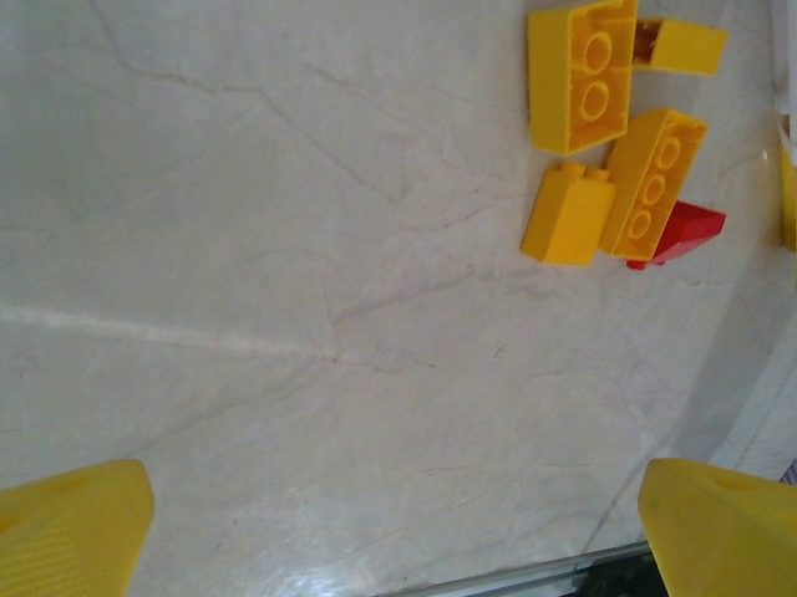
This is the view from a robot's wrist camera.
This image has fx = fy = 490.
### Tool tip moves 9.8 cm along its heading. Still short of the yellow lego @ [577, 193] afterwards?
Yes

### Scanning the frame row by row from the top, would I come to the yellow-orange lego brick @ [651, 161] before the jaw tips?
Yes.

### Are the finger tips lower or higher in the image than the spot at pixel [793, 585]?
In the image, the finger tips appear higher than the spot at pixel [793, 585].

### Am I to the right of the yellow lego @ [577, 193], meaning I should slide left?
No

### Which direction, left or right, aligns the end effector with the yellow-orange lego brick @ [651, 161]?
Compared with the jaws, the yellow-orange lego brick @ [651, 161] is off to the right.

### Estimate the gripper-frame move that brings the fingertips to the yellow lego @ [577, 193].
Using the gripper's own axes, the move from the fingertips to the yellow lego @ [577, 193] is 7.6 cm right, 2.4 cm up and 13.2 cm forward.

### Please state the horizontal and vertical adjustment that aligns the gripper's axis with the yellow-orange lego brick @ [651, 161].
Aligning the claw with the yellow-orange lego brick @ [651, 161] in the tool frame takes 11.2 cm right and 3.4 cm up.

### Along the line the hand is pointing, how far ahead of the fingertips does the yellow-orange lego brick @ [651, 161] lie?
Only counting the approach direction, the yellow-orange lego brick @ [651, 161] is forward of the fingertip plane by 14.7 cm.

